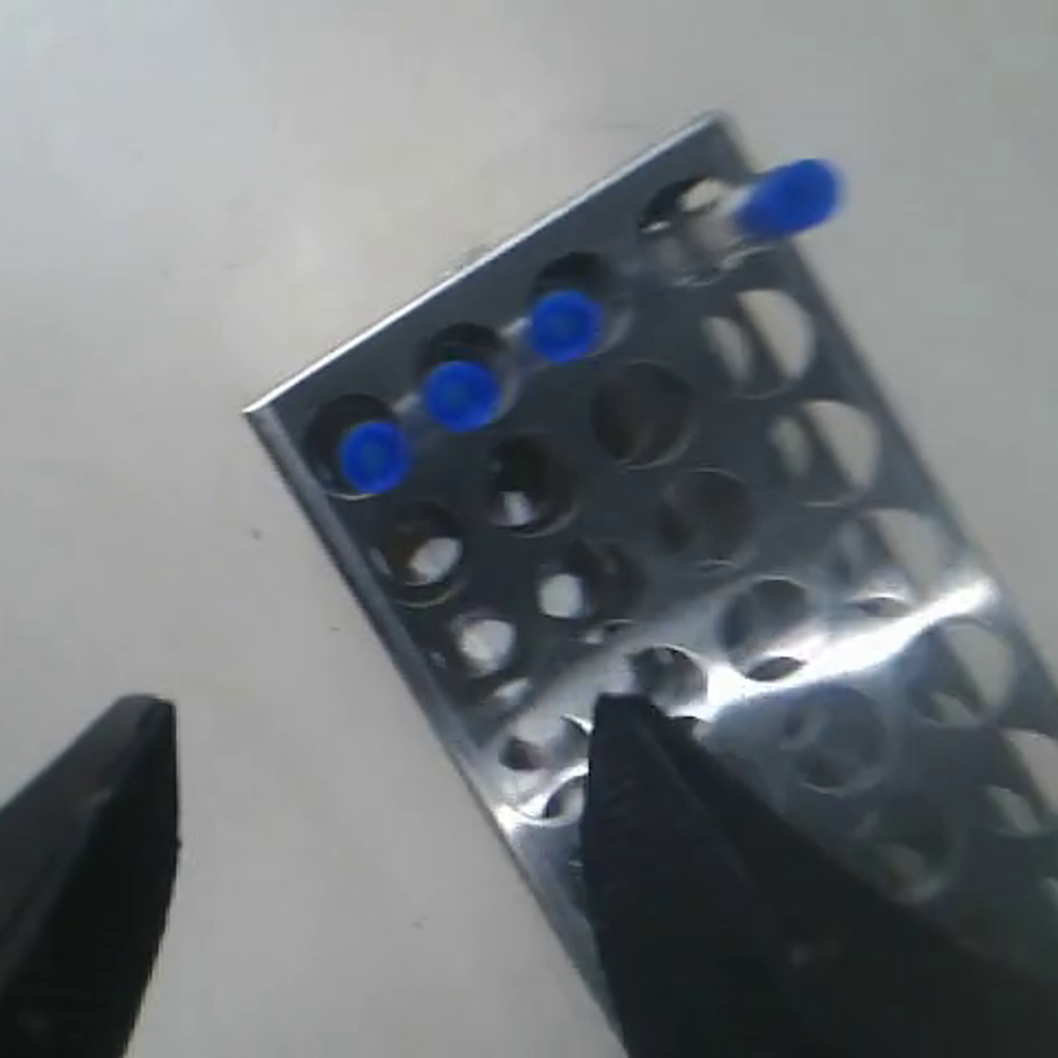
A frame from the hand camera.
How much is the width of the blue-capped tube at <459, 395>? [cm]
1.4 centimetres
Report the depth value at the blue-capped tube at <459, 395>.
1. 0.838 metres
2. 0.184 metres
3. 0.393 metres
2
